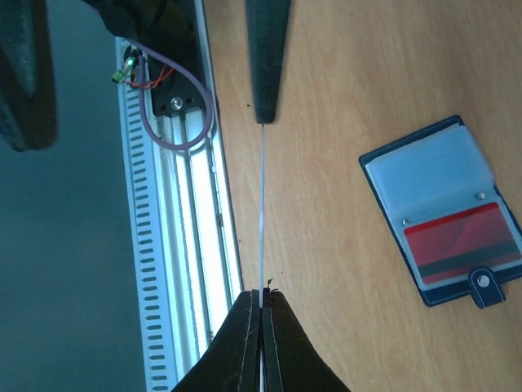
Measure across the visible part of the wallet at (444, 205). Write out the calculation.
Real span: about 16.9 cm
Endpoints: (411, 134), (490, 305)
Span in the image = sqrt((490 - 411)^2 + (305 - 134)^2) = 188 px
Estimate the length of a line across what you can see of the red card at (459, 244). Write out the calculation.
Real span: about 8.4 cm
Endpoints: (414, 257), (509, 230)
Span in the image = sqrt((509 - 414)^2 + (257 - 230)^2) = 99 px
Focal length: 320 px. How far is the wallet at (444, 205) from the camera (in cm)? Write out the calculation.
Distance = focal length * real span / span in the image = 320 * 16.9 / 188 = 28.8 cm
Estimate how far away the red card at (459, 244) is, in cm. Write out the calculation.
Distance = focal length * real span / span in the image = 320 * 8.4 / 99 = 27.2 cm
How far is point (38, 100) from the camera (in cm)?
9.4
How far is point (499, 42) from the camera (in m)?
0.31
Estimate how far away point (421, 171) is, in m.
0.30
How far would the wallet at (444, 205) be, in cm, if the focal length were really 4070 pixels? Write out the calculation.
Distance = focal length * real span / span in the image = 4070 * 16.9 / 188 = 365.9 cm
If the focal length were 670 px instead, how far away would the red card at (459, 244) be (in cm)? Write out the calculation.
Distance = focal length * real span / span in the image = 670 * 8.4 / 99 = 56.8 cm
